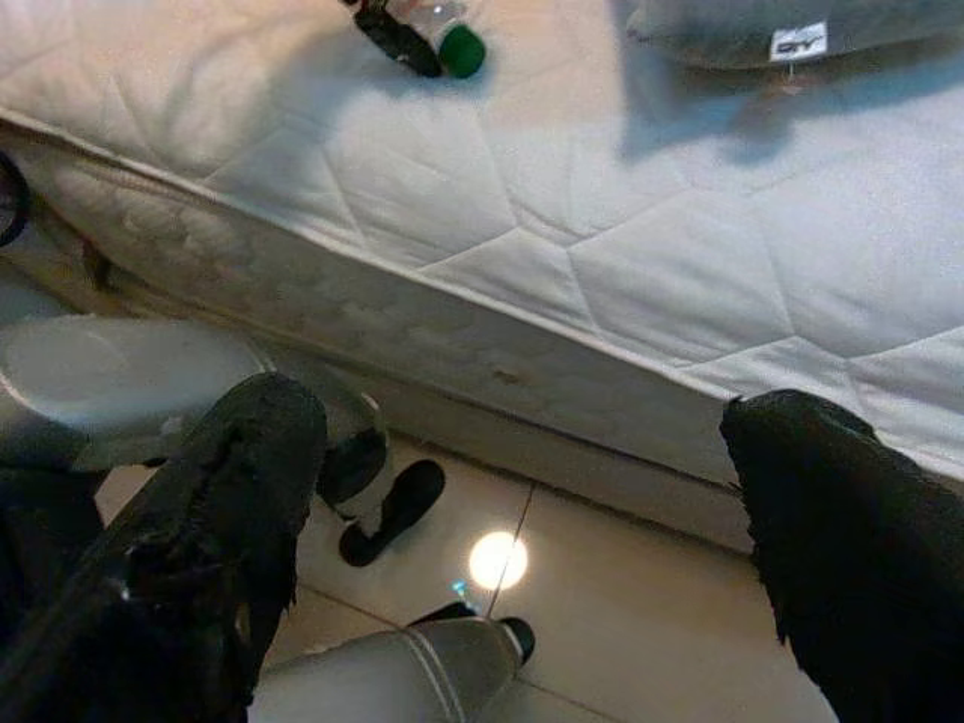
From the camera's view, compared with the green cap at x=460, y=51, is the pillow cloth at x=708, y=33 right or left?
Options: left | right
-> right
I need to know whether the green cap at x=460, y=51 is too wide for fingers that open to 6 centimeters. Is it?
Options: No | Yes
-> No
